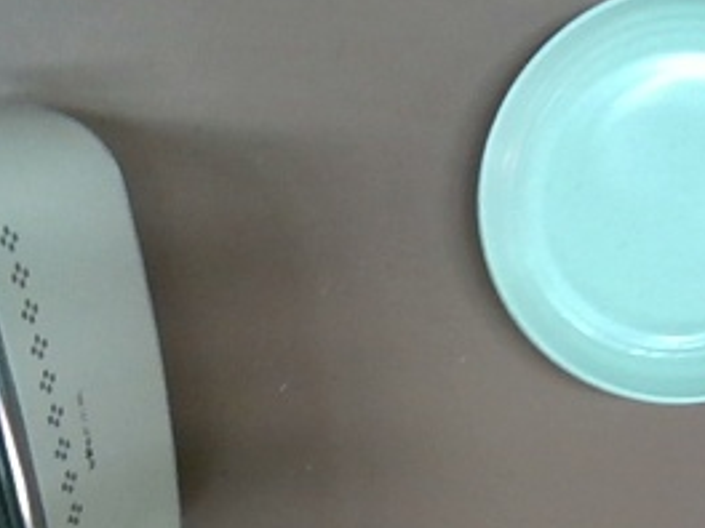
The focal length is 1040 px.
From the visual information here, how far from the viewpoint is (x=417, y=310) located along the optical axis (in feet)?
1.714

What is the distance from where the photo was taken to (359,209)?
1.695 ft

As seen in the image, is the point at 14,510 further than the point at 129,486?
No

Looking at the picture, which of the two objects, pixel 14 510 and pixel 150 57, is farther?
pixel 150 57

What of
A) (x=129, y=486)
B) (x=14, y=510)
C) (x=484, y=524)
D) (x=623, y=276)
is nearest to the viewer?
(x=14, y=510)

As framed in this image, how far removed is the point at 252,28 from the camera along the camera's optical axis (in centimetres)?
50.7

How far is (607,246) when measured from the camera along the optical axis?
0.498 meters

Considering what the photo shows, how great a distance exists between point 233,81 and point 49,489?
0.217 m

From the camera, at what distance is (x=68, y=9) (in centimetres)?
51.4

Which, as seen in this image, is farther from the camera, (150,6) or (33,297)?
(150,6)

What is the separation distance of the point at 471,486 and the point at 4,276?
10.54 inches

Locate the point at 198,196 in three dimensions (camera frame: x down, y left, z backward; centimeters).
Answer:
(-3.2, 7.3, -52.4)

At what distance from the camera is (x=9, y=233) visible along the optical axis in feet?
1.255

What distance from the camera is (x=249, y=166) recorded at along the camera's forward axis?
51.9cm

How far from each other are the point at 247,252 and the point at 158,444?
10.3cm

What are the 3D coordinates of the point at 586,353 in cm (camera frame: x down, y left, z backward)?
(4.4, -11.6, -50.2)

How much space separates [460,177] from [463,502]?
171 mm

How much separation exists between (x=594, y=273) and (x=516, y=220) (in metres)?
0.048

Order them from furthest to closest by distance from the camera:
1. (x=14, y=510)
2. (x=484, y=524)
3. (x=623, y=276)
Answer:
(x=484, y=524)
(x=623, y=276)
(x=14, y=510)

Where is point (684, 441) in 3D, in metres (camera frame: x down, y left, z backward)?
(0.093, -0.174, -0.520)

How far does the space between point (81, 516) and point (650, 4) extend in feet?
1.071

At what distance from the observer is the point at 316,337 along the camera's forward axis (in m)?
0.530

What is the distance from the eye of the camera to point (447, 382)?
527mm
